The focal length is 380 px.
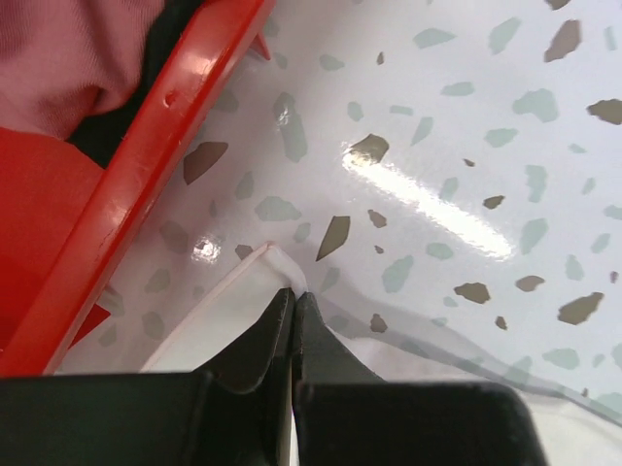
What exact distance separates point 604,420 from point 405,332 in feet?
0.416

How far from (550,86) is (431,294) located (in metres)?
0.114

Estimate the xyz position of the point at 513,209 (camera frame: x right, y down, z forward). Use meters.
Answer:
(0.098, -0.013, 0.187)

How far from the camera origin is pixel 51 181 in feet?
0.591

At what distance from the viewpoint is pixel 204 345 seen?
0.648ft

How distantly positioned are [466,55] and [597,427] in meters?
0.215

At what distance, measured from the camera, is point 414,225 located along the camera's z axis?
18.9cm

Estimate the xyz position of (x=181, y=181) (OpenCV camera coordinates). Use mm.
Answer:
(-66, -27, 185)

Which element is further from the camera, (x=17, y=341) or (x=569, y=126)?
(x=569, y=126)

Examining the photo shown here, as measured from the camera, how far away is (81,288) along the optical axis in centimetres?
11.4

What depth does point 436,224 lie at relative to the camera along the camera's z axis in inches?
7.44

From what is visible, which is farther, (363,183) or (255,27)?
(363,183)

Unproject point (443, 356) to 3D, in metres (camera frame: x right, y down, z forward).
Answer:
(0.068, 0.065, 0.203)

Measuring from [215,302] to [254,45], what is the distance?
0.123 meters

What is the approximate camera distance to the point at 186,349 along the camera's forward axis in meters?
0.197

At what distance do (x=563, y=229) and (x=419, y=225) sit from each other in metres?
0.073

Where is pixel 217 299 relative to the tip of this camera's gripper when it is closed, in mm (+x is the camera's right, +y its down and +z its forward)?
(-43, 8, 47)

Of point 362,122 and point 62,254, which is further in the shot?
point 362,122

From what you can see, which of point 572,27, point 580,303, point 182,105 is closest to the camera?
point 182,105

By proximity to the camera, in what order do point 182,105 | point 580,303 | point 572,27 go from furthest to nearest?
1. point 580,303
2. point 572,27
3. point 182,105

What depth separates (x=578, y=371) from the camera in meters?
0.205

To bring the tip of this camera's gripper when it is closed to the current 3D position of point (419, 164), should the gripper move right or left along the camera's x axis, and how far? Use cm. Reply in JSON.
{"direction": "right", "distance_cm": 5.8}

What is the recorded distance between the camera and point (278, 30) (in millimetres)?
171

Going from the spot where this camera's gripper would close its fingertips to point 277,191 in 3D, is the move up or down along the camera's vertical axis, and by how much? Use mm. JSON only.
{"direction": "up", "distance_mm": 46}

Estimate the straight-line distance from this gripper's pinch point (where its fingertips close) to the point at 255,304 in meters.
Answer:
0.054

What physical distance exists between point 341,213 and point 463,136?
6.9 centimetres

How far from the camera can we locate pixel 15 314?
0.639 ft
